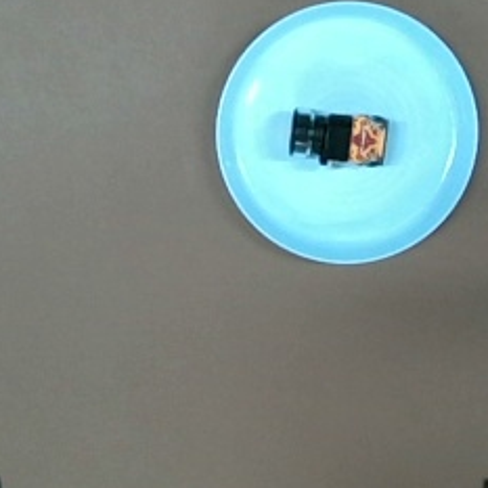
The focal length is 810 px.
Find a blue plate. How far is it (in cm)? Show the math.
Location: (340, 55)
Edges: (216, 132), (476, 132)
Apparent size = 476 - 216 = 260 px
Actual size ≈ 18.6 cm
Distance = focal length · actual size / apparent size = 810 · 18.6 / 260 = 57.9 cm
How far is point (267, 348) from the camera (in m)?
0.619
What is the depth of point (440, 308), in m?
0.613
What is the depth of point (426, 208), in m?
0.595
